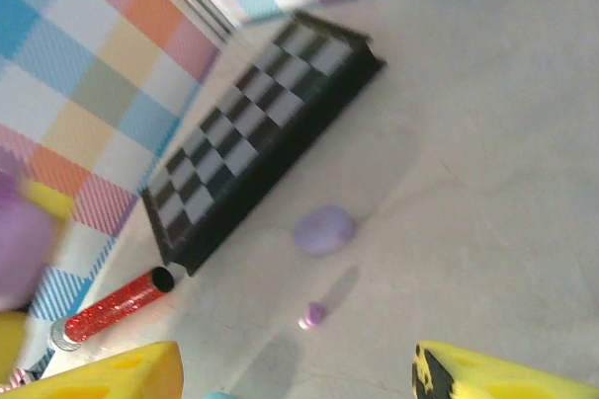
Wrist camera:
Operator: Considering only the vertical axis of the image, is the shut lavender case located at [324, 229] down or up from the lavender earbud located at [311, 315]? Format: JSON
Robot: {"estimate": "up"}
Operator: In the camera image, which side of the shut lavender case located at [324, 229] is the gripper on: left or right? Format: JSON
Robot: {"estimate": "left"}
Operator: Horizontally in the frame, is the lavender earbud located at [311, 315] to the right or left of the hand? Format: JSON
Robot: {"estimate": "right"}
